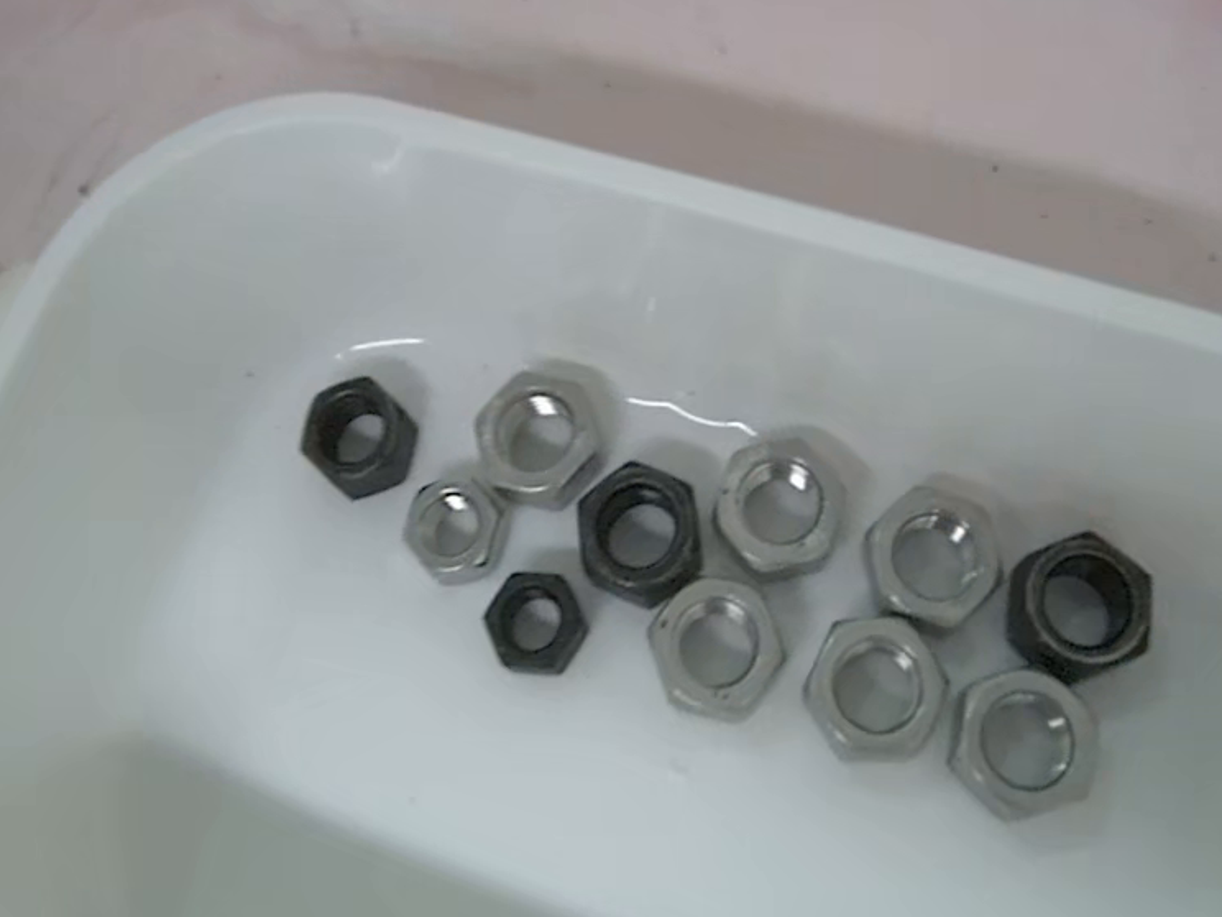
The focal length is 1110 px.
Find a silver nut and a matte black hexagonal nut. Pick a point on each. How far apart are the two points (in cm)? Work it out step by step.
Silver nut: pixel (871, 689), depth ≈ 21.3 cm
Matte black hexagonal nut: pixel (357, 442), depth ≈ 23.6 cm
Offset across the image ≈ 11.4 cm
Depth offset = 23.6 − 21.3 = 2.3 cm
Distance = √(offset across the image² + depth offset²) = √(11.4² + 2.3²) = 11.6 cm
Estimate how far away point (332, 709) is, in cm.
22.5
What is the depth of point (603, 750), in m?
0.22
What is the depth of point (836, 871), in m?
0.21
